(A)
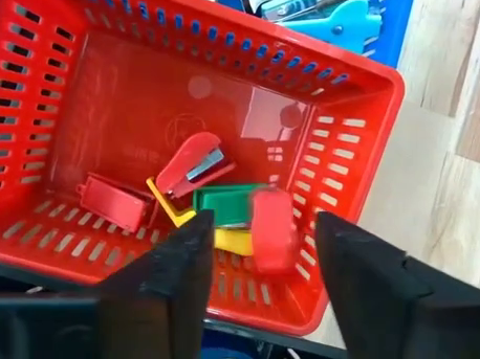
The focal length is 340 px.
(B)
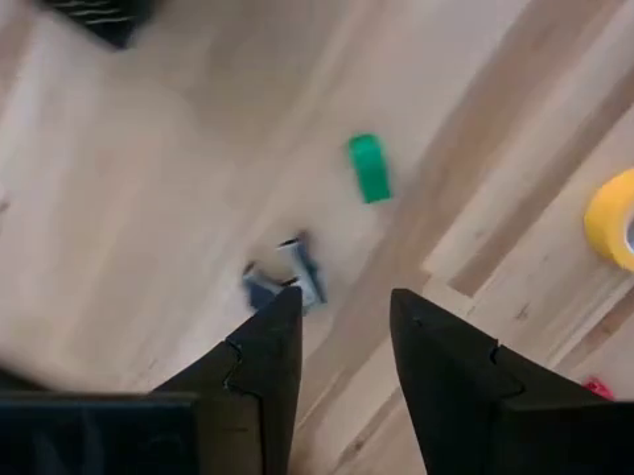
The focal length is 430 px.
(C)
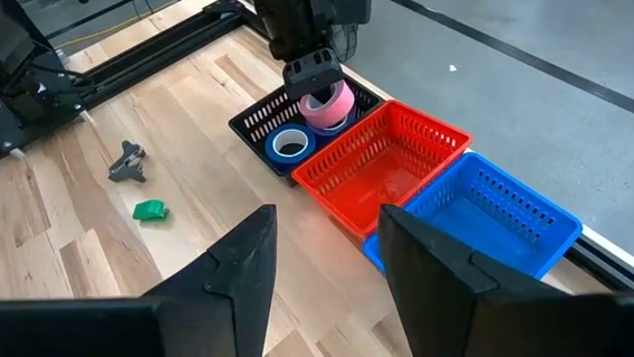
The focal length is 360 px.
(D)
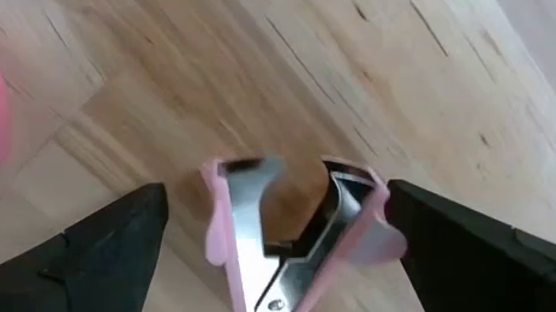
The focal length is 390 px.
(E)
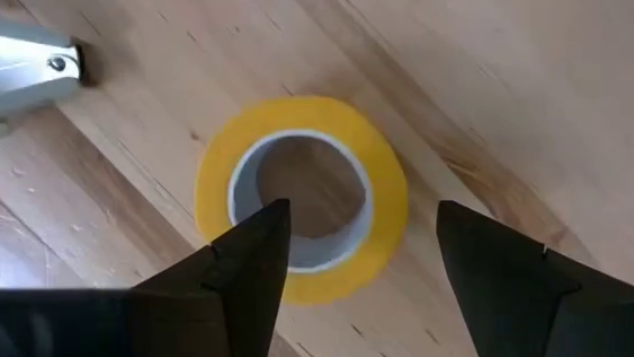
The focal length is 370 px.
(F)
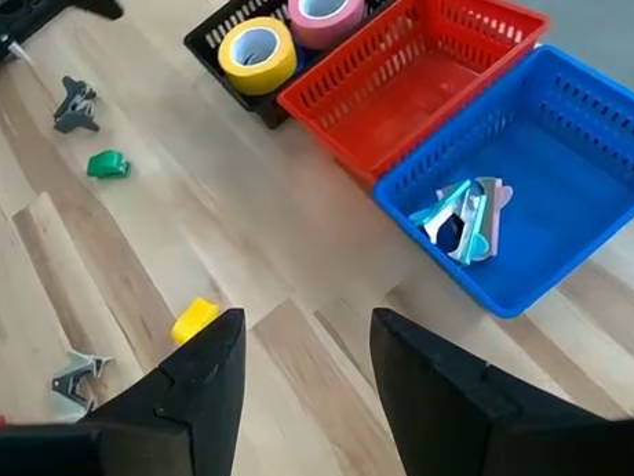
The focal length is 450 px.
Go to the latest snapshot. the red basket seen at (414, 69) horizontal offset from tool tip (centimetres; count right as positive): 11
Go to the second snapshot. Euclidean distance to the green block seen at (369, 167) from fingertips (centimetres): 15
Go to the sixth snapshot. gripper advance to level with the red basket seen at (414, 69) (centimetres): 31
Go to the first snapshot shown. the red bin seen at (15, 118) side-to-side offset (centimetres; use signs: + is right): -10
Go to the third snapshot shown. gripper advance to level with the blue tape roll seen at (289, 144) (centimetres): 34
